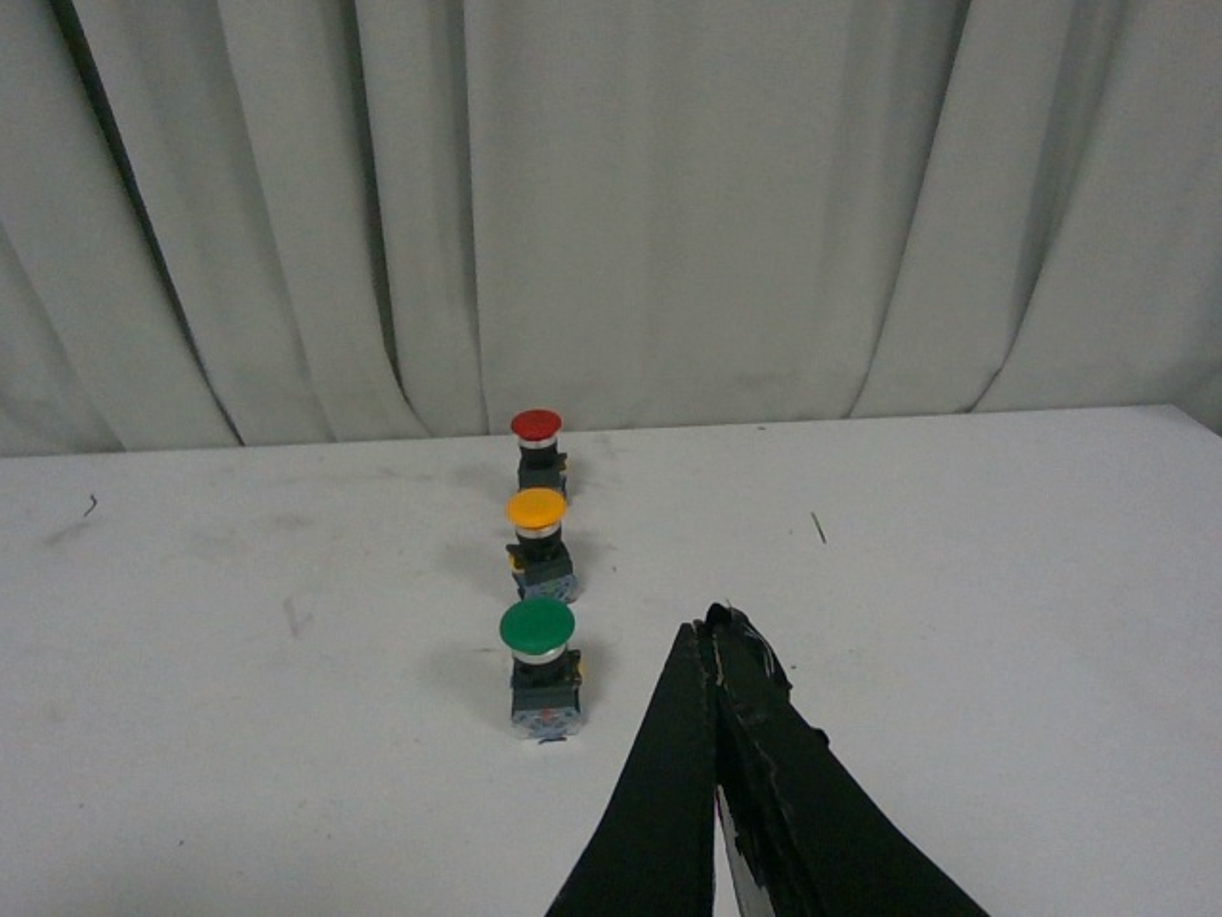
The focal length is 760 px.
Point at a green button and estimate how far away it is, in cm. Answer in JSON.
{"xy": [537, 625], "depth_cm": 38.3}
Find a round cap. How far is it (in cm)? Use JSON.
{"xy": [537, 425], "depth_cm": 56.3}
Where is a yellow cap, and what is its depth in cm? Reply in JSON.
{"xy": [537, 507], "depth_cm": 47.2}
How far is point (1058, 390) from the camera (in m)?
0.69
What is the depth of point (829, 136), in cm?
54.3
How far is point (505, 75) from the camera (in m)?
0.50
